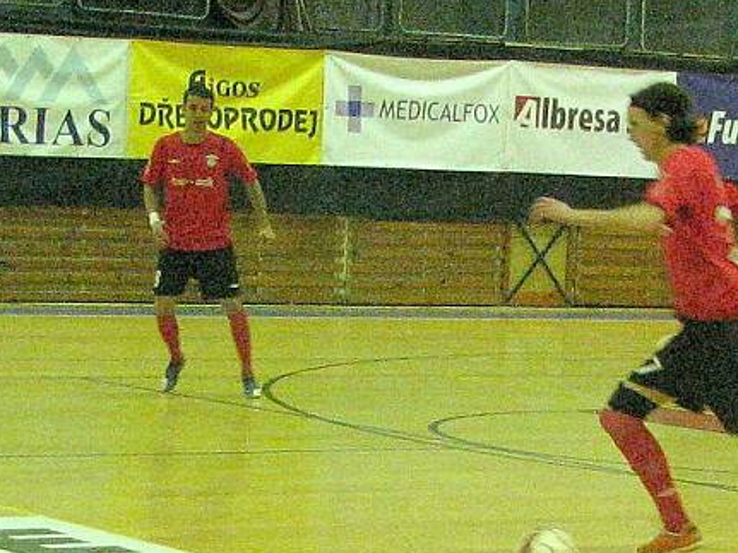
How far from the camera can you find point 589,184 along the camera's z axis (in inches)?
1050

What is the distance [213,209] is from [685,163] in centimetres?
745

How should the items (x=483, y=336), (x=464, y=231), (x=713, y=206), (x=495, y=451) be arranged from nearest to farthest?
1. (x=713, y=206)
2. (x=495, y=451)
3. (x=483, y=336)
4. (x=464, y=231)

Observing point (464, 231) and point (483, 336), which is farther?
point (464, 231)

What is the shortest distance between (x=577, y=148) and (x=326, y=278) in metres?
3.44

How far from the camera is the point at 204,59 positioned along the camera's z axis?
79.1ft

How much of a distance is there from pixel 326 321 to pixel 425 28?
484 cm

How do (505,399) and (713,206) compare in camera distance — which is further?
(505,399)

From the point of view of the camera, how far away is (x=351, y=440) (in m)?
12.5

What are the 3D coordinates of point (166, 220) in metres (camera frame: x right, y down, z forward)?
(-1.39, -0.39, 15.27)

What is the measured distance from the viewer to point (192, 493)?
33.2ft

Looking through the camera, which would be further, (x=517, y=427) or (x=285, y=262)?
(x=285, y=262)

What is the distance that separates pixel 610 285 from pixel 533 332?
5.02m

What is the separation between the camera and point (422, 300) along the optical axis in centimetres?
2609

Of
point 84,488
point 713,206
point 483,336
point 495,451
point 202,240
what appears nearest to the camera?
point 713,206

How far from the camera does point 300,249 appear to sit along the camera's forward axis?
25.3 meters

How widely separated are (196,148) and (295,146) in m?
9.60

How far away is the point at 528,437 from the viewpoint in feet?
43.0

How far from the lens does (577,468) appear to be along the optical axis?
11671mm

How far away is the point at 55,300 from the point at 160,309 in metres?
9.09

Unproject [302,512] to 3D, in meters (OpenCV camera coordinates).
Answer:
(-0.29, 1.03, 9.64)

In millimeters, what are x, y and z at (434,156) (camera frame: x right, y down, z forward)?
(745, -1375, 25619)

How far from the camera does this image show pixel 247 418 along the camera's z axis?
1347 centimetres
